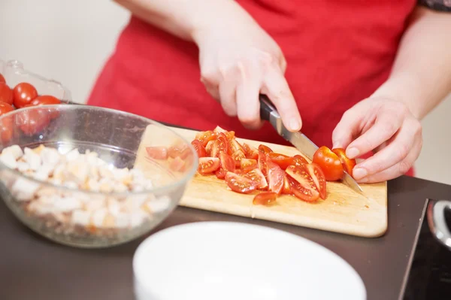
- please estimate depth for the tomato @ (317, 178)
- approx. 938 mm
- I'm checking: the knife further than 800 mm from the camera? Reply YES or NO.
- YES
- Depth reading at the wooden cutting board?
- approx. 895 mm
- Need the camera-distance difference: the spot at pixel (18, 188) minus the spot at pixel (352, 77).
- approx. -461 mm
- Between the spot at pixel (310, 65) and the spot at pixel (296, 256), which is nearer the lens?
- the spot at pixel (296, 256)
